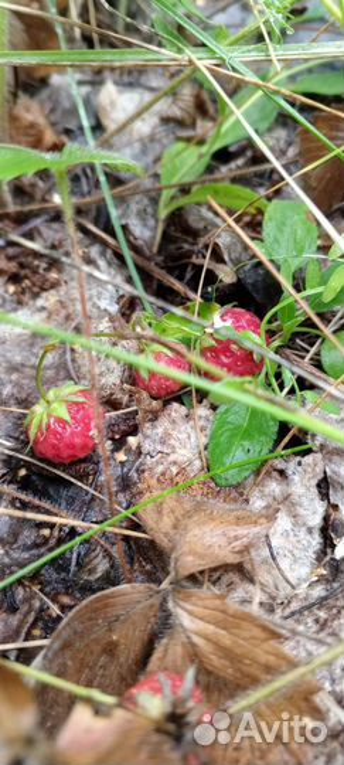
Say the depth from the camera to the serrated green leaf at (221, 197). 244 millimetres
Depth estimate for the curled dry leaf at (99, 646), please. 176 millimetres
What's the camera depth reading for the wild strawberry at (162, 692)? 159 millimetres
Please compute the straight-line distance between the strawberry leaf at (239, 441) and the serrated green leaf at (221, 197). 67 millimetres
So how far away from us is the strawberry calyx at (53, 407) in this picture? 202 millimetres
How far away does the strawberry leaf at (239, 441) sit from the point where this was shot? 203 millimetres
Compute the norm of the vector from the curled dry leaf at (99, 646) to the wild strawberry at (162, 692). 20 millimetres
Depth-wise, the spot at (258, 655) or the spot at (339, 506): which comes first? the spot at (258, 655)
